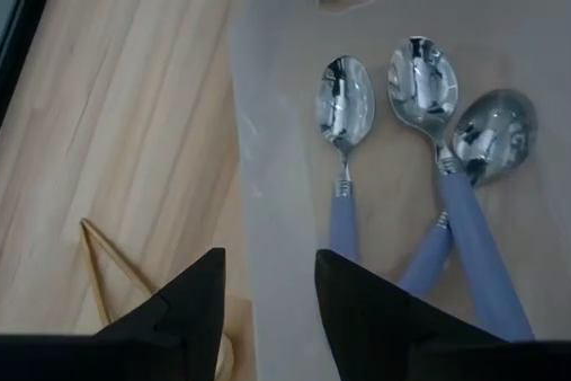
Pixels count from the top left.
If pixel rows were numbered from the bottom of the photo upward, which of the silver spoon at column 345, row 97 or the blue handle at column 500, row 310 would sit on a higher-numbered row?
The silver spoon
Someone sees this photo reflected in a mirror. Which half, left or right, should they look at to find the blue handle at column 500, row 310?
Left
A sideways reach starts at the blue handle at column 500, row 310 and ends at the silver spoon at column 345, row 97. Which image direction is that, right or left?
Left
